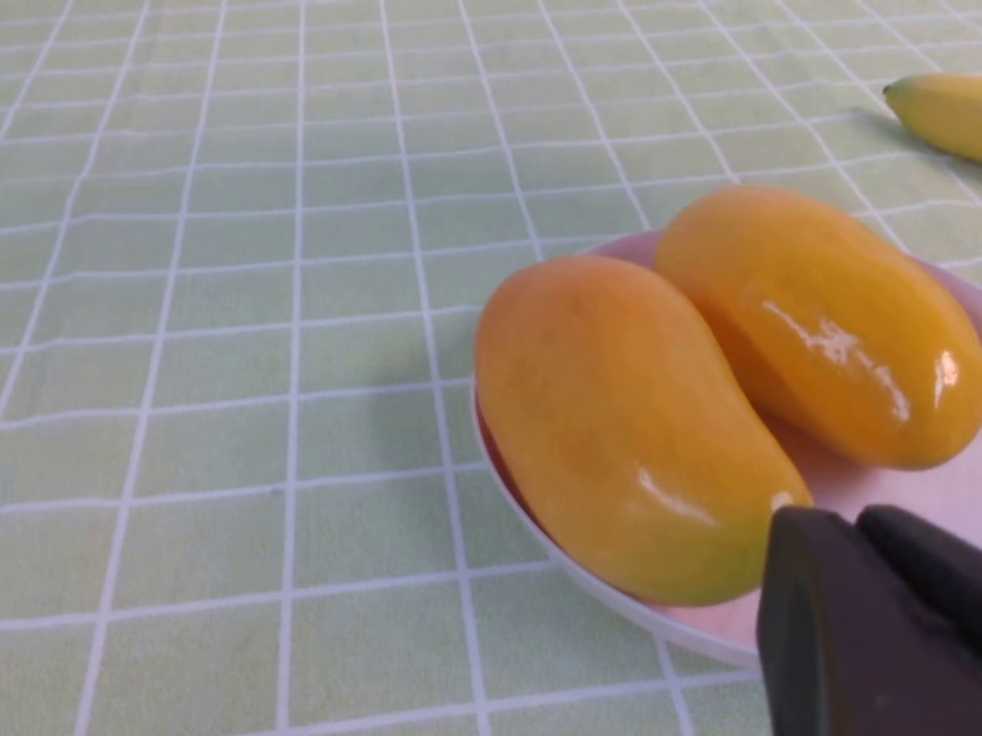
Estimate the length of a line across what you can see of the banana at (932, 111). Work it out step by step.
Real span ~ 3.3 cm
Edge pixels: (932, 74), (932, 146)
Span in pixels = 146 - 74 = 72 px
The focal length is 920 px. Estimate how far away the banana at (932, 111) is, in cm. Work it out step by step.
Distance from the camera = focal length * real span / span in pixels = 920 * 3.3 / 72 = 42.2 cm
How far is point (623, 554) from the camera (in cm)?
20.9
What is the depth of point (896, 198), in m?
0.393
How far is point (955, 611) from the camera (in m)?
0.085
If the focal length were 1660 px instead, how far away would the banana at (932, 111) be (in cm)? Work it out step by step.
Distance from the camera = focal length * real span / span in pixels = 1660 * 3.3 / 72 = 76.1 cm
